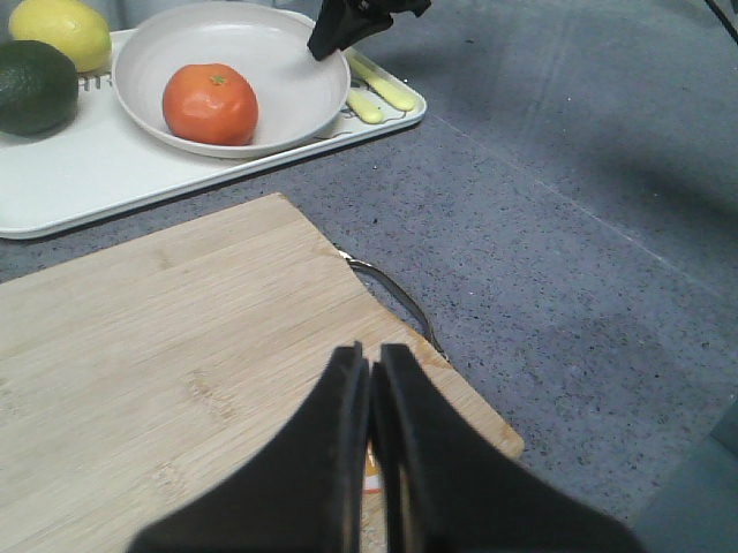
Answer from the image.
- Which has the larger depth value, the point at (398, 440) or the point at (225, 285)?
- the point at (225, 285)
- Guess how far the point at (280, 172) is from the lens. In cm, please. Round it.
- about 45 cm
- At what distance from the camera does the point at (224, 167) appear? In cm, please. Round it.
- about 44 cm
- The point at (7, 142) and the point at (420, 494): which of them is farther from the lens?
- the point at (7, 142)
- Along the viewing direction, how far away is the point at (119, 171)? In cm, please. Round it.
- about 42 cm
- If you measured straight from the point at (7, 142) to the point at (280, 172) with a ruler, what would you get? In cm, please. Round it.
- about 21 cm
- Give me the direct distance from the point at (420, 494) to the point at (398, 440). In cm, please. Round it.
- about 2 cm
